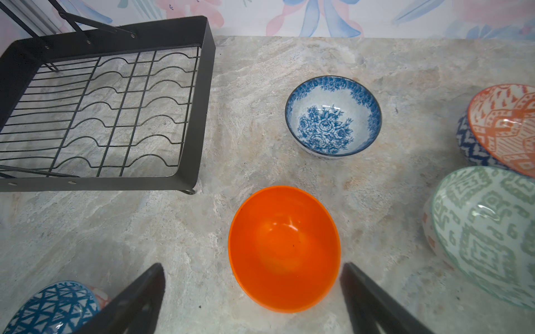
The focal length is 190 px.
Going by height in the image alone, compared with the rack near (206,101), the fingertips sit lower.
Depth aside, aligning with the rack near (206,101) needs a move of 72 millimeters to the left and 40 millimeters up.
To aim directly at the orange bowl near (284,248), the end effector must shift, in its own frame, down.
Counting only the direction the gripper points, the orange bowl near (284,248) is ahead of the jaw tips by 101 millimeters.
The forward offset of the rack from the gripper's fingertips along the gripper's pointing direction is 255 millimeters.
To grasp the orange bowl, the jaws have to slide right.
